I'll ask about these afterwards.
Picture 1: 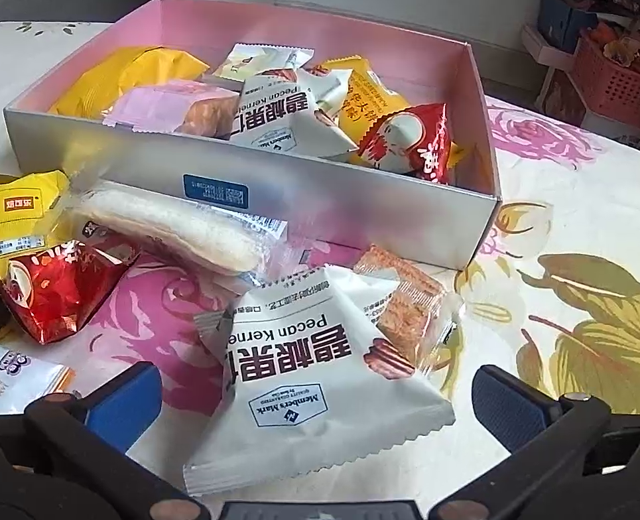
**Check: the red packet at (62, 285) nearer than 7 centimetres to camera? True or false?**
False.

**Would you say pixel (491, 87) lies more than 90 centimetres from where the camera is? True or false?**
True.

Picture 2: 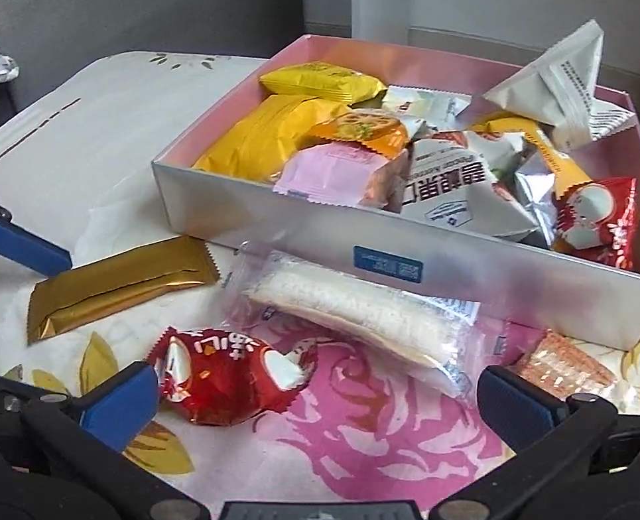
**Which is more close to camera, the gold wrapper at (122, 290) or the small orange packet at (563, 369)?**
The small orange packet.

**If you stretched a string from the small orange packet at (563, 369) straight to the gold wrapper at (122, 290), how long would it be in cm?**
20.7 centimetres.

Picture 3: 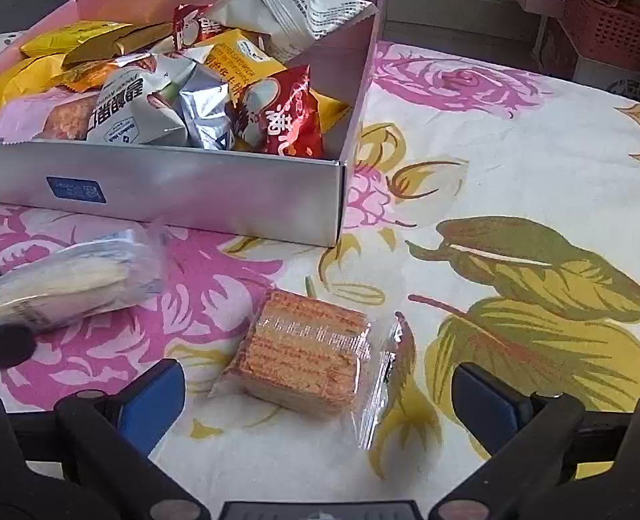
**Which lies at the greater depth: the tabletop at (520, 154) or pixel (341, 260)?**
The tabletop at (520, 154).

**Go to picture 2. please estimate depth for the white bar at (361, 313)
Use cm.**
19.3 centimetres.

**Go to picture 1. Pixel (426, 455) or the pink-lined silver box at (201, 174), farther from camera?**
The pink-lined silver box at (201, 174).

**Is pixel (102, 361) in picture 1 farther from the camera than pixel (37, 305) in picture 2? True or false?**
False.

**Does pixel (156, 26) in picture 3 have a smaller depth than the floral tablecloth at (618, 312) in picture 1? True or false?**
False.

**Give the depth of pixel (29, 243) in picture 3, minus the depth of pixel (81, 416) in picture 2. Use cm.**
12.3 centimetres.

